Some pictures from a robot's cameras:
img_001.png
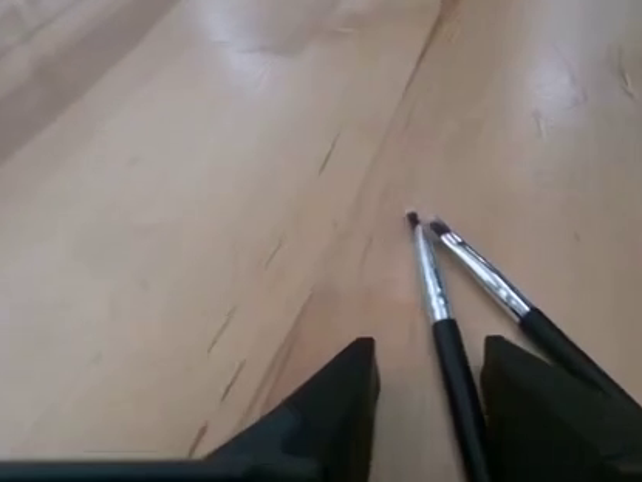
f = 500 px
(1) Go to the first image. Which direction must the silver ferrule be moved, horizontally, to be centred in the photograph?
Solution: left
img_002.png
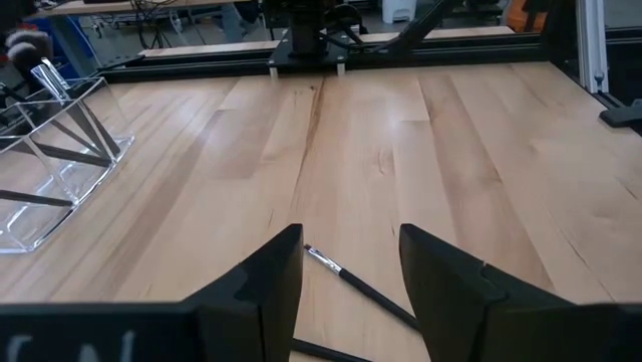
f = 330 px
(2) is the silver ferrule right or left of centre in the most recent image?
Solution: left
